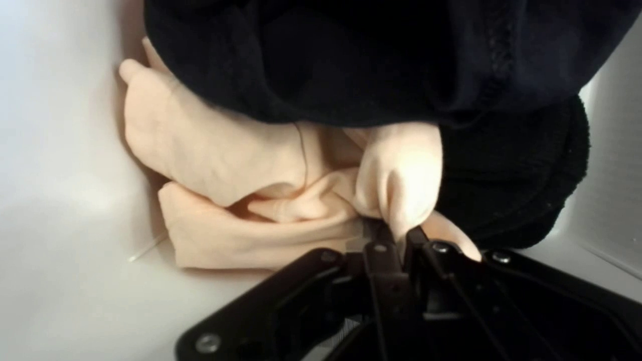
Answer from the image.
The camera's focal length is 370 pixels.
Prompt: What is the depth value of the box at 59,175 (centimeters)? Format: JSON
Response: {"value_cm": 13.7}

